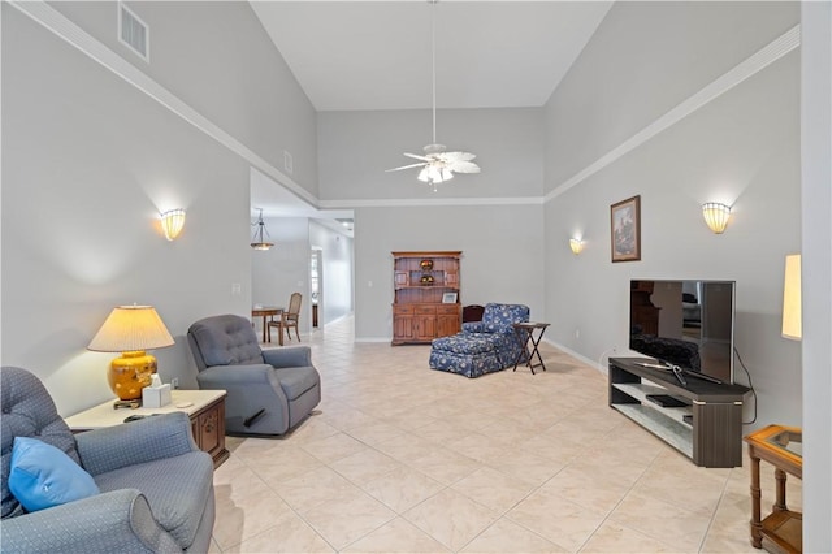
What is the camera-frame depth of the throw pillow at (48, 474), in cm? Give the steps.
Opposite edges: (8, 488), (99, 488)
Physical size across the line of sight ≈ 32.8 cm
Apparent size = 99 - 8 = 91 px
Focal length ≈ 370 px
Depth = focal length * physical size / apparent size = 370 * 32.8 / 91 = 133.4 cm
